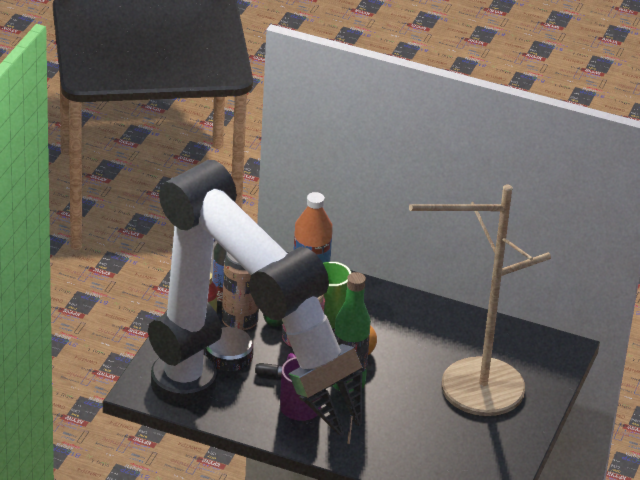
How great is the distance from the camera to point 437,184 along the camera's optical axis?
15.534ft

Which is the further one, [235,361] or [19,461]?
[19,461]

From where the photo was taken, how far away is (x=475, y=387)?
4.385 m

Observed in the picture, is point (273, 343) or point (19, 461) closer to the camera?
point (273, 343)

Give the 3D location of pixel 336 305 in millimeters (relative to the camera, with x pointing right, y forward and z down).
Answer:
(29, 4471, 115)

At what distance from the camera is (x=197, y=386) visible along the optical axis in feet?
14.166

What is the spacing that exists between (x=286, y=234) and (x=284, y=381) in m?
0.705

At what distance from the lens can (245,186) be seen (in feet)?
20.615

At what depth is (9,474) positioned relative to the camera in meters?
5.035

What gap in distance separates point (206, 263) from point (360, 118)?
66.1 cm

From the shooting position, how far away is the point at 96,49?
5904 millimetres

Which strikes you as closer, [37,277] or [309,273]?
[309,273]

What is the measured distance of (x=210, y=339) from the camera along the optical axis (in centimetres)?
428.6

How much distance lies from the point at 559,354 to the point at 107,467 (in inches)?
53.32

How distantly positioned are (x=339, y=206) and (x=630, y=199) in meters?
0.585

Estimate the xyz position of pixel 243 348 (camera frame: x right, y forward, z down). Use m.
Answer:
(-0.132, 4.401, 0.188)

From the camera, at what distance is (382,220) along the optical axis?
15.859 ft
